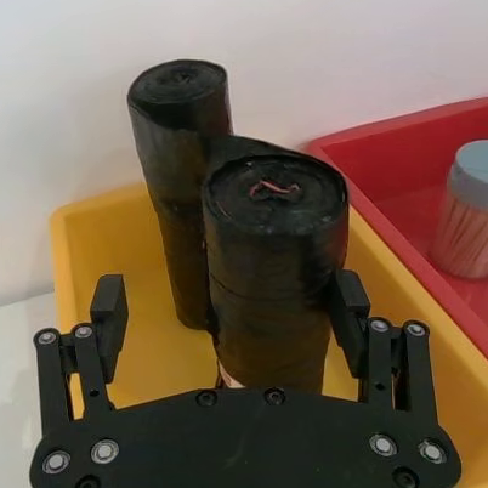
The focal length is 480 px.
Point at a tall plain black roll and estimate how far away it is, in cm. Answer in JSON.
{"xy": [180, 100], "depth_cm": 21.4}
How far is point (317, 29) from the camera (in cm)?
30.4
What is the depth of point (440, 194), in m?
0.406
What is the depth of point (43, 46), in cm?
25.8
